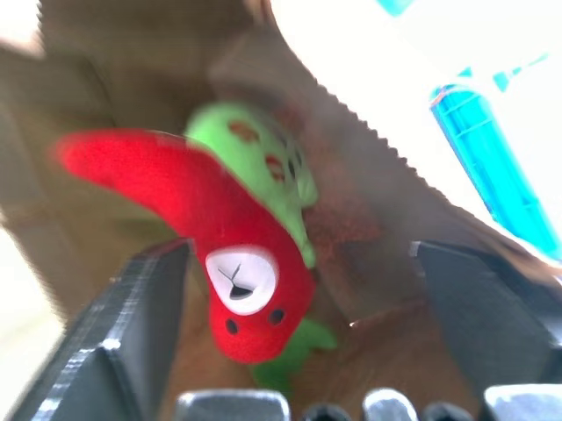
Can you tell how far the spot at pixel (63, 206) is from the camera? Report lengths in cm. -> 15.2 centimetres
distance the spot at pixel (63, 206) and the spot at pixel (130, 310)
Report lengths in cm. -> 11.1 centimetres
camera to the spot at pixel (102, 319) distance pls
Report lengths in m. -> 0.064 metres
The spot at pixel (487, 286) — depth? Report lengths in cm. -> 7.3 centimetres
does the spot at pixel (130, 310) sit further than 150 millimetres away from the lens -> no
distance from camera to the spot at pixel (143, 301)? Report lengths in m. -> 0.069 metres
